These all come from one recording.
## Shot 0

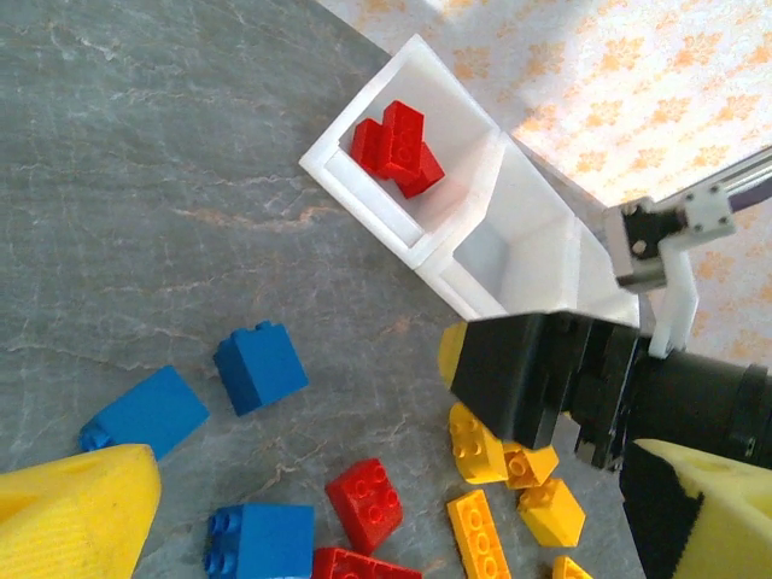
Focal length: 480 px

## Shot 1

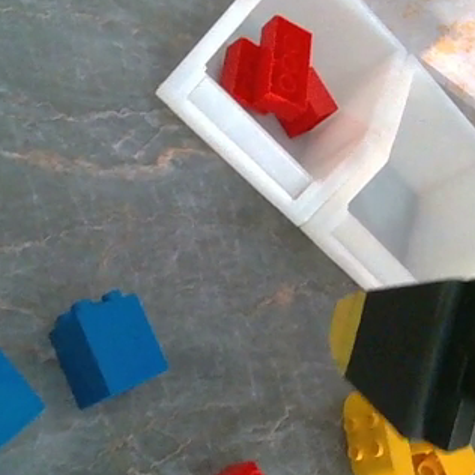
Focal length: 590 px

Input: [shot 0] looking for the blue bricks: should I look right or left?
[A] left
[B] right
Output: [A] left
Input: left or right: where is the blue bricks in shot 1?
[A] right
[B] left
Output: [B] left
